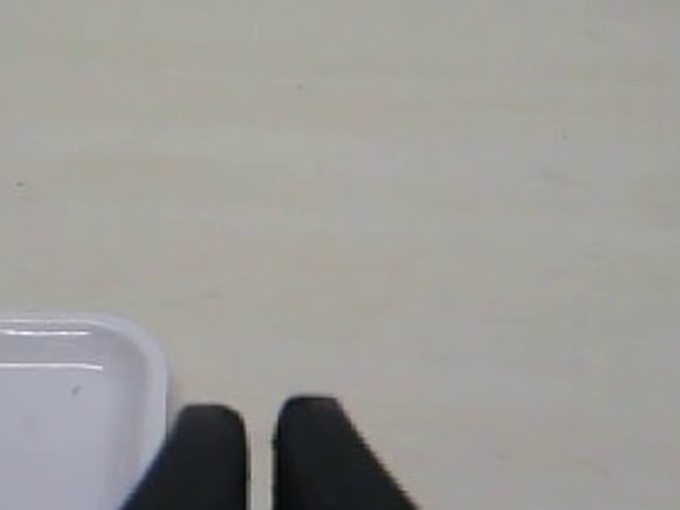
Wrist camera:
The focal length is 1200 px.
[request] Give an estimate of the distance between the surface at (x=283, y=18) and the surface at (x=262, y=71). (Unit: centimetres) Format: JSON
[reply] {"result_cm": 6.1}
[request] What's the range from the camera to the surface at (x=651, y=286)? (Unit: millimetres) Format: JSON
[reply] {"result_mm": 466}
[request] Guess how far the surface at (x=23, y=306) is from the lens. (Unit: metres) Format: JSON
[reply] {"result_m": 0.428}
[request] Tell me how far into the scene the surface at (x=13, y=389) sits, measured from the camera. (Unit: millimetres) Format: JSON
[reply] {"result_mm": 398}
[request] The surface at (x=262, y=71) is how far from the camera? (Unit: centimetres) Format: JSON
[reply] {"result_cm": 58.3}
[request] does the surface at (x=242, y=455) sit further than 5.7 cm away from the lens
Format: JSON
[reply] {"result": true}
